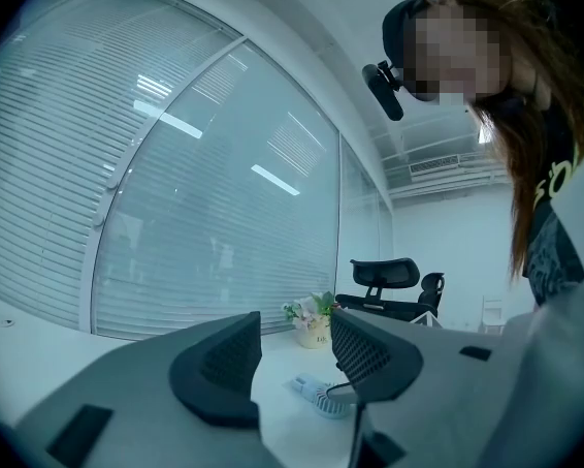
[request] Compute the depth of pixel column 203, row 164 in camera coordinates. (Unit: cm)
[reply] around 45 cm
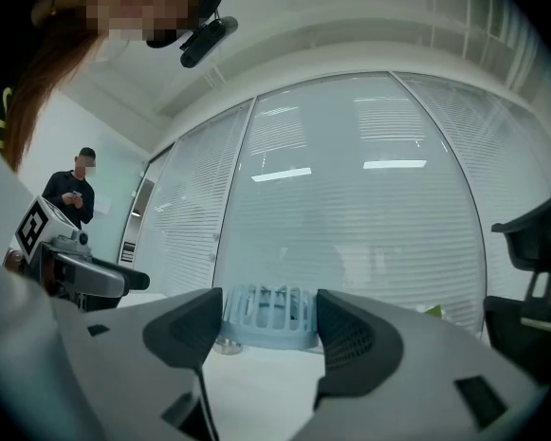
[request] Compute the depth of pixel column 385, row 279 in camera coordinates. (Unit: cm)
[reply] around 36 cm
